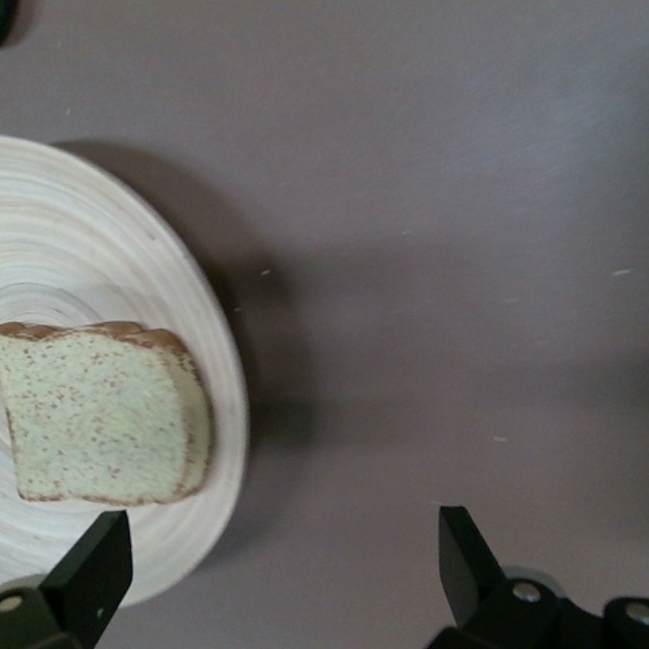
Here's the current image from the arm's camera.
What's the lateral misalignment of the plate at pixel (6, 229) relative to the jaws? Measure in centimetres. Roughly is fine. Digits only. Count left as positive. 18
How far forward of the tool tip is the plate at pixel (6, 229), along the tool axis? Measure in centimetres. Roughly is fine. Digits only. 16
in my own camera frame should I move up or down so I'm pointing straight at the plate at pixel (6, 229) up
